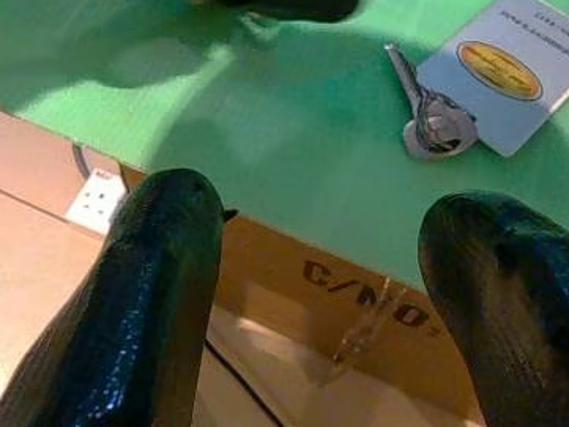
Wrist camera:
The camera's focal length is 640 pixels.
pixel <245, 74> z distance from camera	24cm
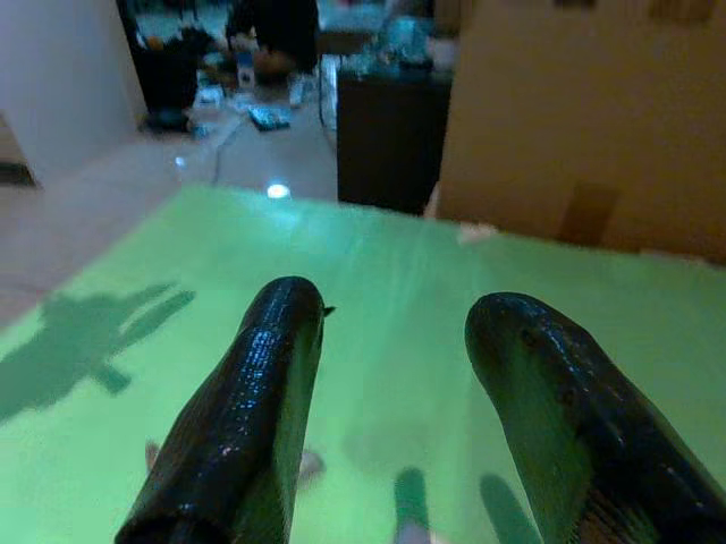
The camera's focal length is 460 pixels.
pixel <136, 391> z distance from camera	31cm
